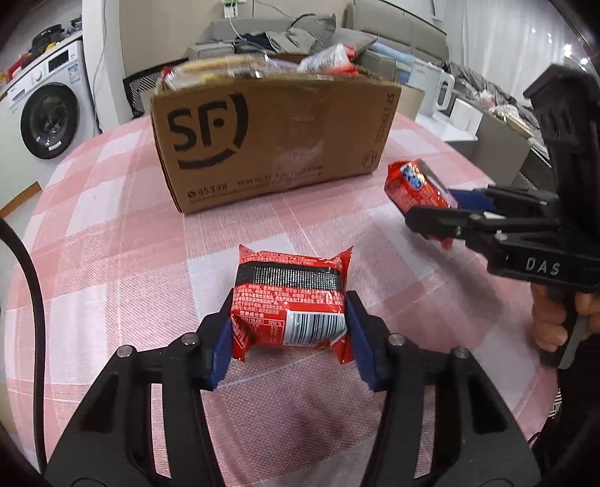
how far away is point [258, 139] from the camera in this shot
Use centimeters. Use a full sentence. In this image, the depth of point [258, 139] is roughly 19.2 centimeters.
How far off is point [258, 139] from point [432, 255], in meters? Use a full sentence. Measured in 3D, the distance from point [432, 255] to point [258, 139] is 0.216 meters.
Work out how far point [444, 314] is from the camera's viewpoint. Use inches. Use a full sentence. In camera coordinates, point [444, 314] has a depth of 6.9 inches.
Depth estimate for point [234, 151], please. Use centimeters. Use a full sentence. Point [234, 151] appears at a camera distance of 19.1 centimeters.
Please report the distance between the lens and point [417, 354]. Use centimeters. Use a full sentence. The camera sees point [417, 354] at a depth of 6.4 centimeters.
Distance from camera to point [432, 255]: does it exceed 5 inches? yes
